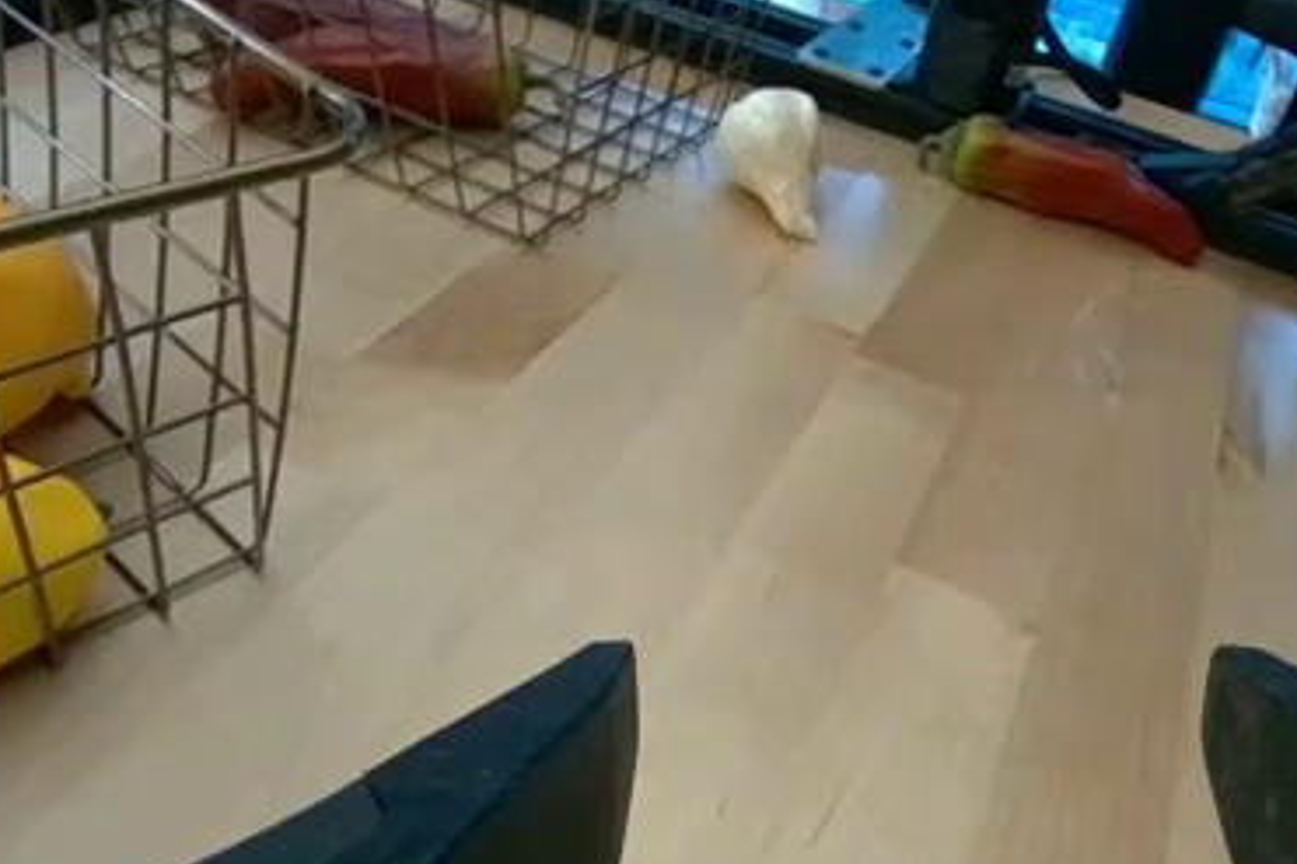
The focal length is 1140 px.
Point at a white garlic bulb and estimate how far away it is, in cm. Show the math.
Location: (770, 124)
Edge pixels: (769, 89), (769, 215)
Size in pixels = 215 − 89 = 126 px
True size ≈ 5.5 cm
Depth = focal length × true size / size in pixels = 1140 × 5.5 / 126 = 49.8 cm
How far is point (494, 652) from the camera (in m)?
0.300
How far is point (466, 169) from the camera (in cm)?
48.4
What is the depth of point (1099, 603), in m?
0.361
